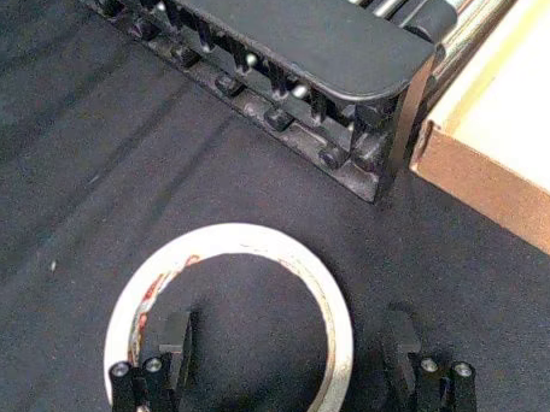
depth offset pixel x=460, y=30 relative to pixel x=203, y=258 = -0.039 metres
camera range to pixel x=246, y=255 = 0.203 metres
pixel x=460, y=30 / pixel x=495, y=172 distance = 0.053 metres
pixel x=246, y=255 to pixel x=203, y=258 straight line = 0.019 metres
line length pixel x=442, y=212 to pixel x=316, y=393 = 0.090 metres
